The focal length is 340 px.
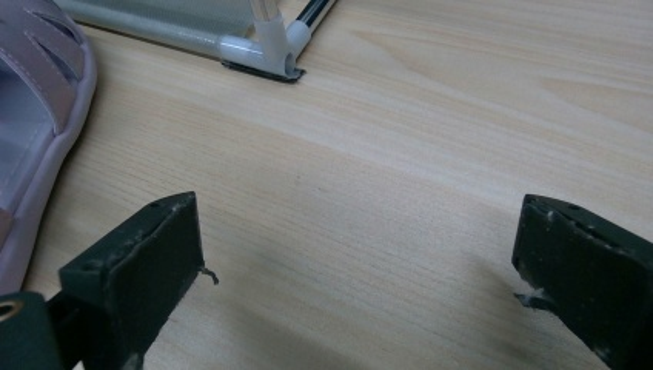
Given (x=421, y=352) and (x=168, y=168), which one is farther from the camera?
(x=168, y=168)

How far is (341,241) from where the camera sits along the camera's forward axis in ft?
0.368

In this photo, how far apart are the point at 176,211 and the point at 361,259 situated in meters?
0.059

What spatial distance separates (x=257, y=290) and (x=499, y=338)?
0.073 meters

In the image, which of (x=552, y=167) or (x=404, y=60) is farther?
(x=404, y=60)

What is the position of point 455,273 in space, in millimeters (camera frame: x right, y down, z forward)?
(40, 28, 104)

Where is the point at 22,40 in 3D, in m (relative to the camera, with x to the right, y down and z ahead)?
(-0.115, -0.054, 0.126)

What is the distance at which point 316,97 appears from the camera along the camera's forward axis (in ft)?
0.477

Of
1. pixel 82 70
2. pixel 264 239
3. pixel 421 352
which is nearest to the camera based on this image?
pixel 421 352

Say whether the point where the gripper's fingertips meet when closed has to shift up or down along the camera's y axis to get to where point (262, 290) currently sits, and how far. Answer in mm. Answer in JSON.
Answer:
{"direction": "down", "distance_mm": 27}

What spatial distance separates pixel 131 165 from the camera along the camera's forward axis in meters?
0.134

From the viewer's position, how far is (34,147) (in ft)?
0.406

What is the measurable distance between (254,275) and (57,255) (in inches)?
2.83

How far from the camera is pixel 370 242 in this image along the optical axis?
0.111m

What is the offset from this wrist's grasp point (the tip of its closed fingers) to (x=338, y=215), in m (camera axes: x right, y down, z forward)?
(-0.005, 0.004, 0.005)

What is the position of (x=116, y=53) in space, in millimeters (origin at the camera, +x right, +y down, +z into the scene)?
(-108, -68, 171)

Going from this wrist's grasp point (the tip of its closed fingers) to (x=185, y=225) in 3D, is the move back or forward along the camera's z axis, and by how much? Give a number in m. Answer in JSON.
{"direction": "back", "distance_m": 0.035}

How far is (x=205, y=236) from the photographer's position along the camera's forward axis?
116 millimetres

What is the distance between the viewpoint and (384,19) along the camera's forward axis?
6.66 inches

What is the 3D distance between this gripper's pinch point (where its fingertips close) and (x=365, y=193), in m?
0.011

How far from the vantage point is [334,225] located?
115mm

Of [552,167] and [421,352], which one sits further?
[552,167]

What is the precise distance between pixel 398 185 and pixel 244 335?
7.1 cm

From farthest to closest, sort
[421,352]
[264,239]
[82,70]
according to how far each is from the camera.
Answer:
1. [82,70]
2. [264,239]
3. [421,352]

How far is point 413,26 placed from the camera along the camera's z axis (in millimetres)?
165

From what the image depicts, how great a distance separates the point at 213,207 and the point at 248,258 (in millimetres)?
25

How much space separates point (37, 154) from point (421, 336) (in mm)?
147
